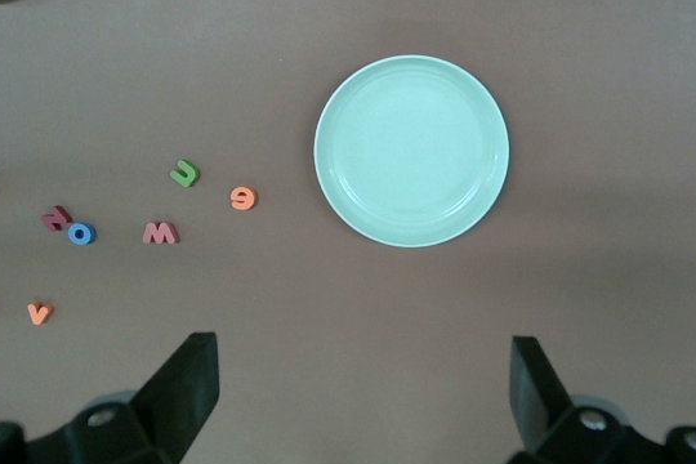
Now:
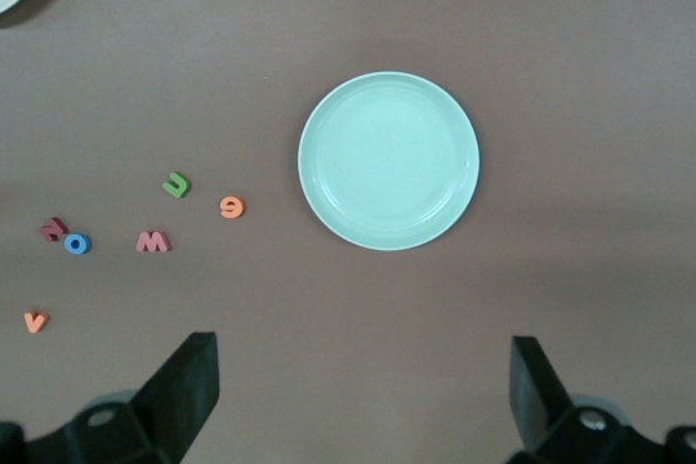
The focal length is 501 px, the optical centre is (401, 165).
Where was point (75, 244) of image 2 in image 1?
[79, 234]
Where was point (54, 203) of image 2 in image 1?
[57, 190]
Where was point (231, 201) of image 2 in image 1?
[242, 192]
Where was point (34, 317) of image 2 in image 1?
[37, 309]
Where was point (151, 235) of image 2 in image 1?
[158, 226]
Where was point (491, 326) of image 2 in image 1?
[516, 328]
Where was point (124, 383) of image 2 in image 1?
[126, 381]
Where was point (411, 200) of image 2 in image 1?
[434, 194]
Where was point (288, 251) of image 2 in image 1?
[302, 246]
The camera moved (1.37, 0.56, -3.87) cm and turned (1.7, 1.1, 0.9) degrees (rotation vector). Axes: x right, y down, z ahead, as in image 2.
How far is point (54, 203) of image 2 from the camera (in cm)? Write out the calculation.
Same point in image 1: (57, 190)
Lens distortion: small
With the camera's turn undone = (57, 190) rotated by (-1.7, -1.1, -0.9) degrees = (42, 211)
Shift in x = 42 - 54 = -12 px
Pixels from centre = 42 - 401 = -359 px
Depth = (focal length × move right - pixels from centre × move ahead) / shift = (501 × 1.37 - (-359) × (-3.87)) / (-12) = (686.37 - 1389.33) / (-12) = -702.96 / (-12) = 58.6 cm
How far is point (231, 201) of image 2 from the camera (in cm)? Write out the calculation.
Same point in image 1: (242, 192)
Lens distortion: small
With the camera's turn undone = (242, 192) rotated by (-1.7, -1.1, -0.9) degrees = (232, 210)
Shift in y = 210 - 201 = 9 px, too small to triangulate
Depth by eye ≈ 57.9 cm
